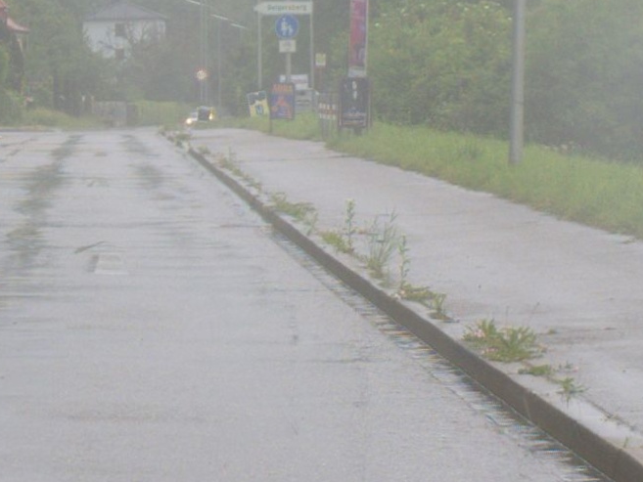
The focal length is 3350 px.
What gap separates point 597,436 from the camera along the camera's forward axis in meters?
13.5

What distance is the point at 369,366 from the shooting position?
17170 millimetres

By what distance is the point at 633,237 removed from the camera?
84.5 ft

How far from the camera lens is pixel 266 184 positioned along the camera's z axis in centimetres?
4260

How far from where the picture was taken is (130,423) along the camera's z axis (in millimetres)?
14279

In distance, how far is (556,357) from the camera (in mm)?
16207
